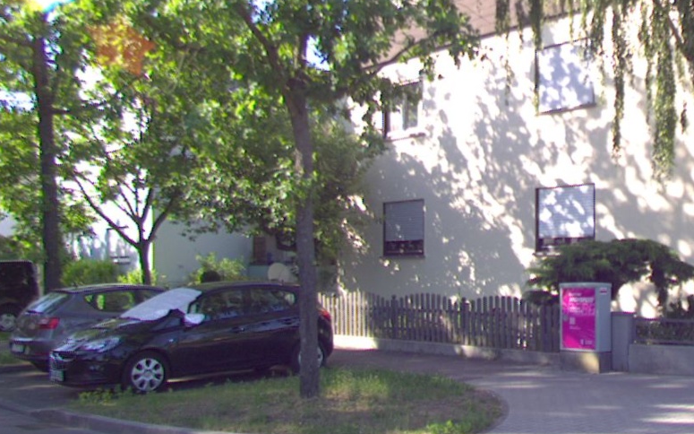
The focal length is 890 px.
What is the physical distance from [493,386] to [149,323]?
15.8ft

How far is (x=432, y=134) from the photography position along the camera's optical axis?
20.4 metres

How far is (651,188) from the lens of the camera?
1529 centimetres

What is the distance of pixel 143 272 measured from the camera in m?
31.9

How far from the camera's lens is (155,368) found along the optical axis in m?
12.8

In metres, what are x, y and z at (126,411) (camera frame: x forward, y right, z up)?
(11.00, -2.47, -2.18)

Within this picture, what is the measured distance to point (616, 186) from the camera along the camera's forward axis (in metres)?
16.0

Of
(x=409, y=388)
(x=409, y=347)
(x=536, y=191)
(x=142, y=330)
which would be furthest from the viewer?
(x=536, y=191)

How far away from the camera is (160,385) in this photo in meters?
12.9

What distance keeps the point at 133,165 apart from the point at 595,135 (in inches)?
663

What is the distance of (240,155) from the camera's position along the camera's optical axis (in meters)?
20.8

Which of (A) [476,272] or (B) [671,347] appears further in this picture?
(A) [476,272]

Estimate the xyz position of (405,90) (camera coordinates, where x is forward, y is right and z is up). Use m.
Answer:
(12.15, 0.81, 1.65)

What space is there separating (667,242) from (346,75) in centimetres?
753

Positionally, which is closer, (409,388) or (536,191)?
(409,388)

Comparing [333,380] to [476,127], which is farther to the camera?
[476,127]

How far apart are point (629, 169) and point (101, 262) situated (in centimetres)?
2460

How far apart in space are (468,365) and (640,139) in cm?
515

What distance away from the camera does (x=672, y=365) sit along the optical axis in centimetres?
1160

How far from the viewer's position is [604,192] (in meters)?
16.2

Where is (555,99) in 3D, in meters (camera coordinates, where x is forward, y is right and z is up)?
(17.39, 4.12, 2.28)

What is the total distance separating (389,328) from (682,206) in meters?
6.54

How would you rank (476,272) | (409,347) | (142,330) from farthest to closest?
(476,272) → (409,347) → (142,330)
